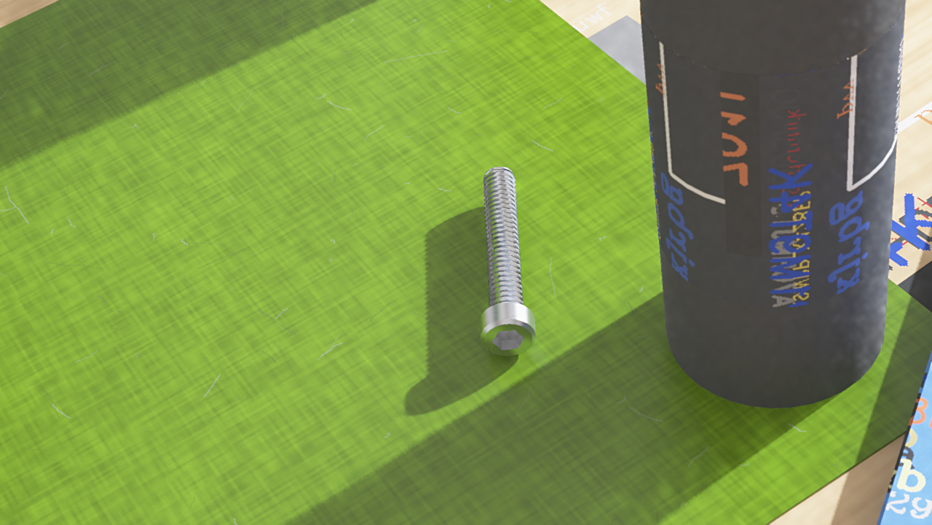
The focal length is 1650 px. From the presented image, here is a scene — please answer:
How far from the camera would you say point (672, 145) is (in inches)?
15.38

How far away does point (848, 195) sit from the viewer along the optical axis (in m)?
0.388

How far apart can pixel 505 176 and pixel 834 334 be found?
0.398 ft

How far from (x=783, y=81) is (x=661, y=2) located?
3.2cm

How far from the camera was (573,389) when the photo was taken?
1.489ft

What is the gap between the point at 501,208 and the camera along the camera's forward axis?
1.605 feet

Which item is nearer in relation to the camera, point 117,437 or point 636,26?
point 117,437

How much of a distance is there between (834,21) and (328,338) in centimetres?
19.1

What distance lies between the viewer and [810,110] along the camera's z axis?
0.365 m

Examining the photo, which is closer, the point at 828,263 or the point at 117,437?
the point at 828,263

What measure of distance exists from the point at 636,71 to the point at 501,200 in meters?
0.082

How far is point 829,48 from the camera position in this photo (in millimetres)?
354

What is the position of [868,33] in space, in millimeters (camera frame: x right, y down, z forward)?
(87, -49, 357)

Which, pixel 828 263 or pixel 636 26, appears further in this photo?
pixel 636 26

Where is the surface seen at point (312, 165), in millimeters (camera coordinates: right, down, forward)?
(-50, -31, 533)

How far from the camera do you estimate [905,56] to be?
0.531 metres

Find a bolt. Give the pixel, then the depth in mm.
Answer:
(504, 270), 472 mm

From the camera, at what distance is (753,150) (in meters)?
0.374
